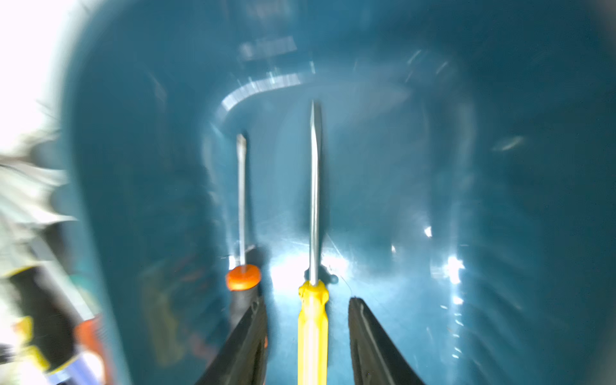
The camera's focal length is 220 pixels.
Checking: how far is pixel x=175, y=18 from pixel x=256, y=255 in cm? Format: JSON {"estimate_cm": 11.5}
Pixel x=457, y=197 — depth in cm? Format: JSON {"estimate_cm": 10.9}
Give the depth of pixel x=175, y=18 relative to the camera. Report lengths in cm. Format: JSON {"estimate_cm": 6.7}
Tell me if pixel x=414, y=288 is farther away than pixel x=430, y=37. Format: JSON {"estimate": true}
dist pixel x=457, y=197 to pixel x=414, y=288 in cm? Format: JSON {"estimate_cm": 5.4}
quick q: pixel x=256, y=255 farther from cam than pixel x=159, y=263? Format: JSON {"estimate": true}
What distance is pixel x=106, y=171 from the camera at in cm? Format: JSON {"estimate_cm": 8.2}
